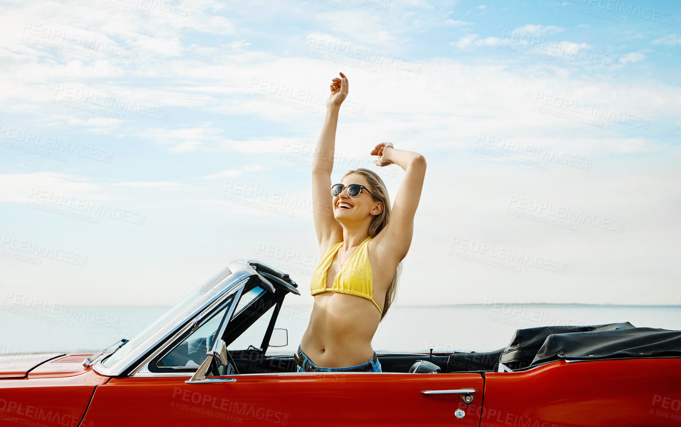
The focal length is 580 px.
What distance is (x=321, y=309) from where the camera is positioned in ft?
10.6

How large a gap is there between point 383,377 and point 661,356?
1.28 m

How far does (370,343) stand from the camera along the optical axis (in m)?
3.20

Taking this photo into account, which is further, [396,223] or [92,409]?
[396,223]

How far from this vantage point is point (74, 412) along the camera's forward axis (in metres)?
2.39

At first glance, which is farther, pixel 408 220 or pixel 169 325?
pixel 408 220

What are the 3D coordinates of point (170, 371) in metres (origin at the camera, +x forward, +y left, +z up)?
(2.60, 0.78, -0.73)

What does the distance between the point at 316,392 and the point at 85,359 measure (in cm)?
142

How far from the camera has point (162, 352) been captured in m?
2.59

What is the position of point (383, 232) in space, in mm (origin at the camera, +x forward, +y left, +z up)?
(3362, -247, -110)

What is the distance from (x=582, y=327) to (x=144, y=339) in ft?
8.15

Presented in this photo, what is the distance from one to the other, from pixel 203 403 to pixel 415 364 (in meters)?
1.08

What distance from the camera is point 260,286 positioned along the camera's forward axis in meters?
2.92

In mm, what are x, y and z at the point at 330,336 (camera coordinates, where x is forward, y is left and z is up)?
(3128, 57, -665)

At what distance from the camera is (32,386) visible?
8.10ft

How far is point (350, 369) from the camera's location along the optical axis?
9.97 ft

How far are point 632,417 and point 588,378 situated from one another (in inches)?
8.6

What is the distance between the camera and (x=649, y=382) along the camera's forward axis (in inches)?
103

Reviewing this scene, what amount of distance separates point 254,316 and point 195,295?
2.00 feet

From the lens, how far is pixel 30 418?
93.6 inches

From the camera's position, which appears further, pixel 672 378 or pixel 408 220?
pixel 408 220
